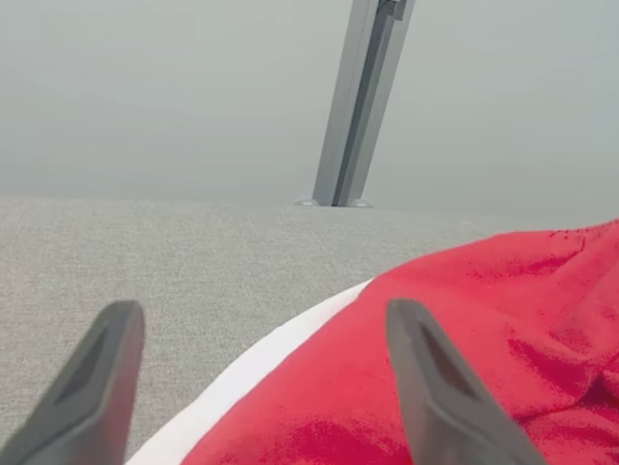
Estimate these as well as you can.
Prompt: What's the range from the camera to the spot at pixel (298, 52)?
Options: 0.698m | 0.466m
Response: 0.698m

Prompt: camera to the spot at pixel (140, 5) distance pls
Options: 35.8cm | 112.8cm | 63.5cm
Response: 63.5cm

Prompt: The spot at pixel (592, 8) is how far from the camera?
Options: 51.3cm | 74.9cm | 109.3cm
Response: 74.9cm

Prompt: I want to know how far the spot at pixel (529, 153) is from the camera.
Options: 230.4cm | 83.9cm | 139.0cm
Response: 83.9cm

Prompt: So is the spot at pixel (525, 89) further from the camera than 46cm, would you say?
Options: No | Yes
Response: Yes

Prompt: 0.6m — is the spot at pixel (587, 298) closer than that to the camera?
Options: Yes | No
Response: Yes

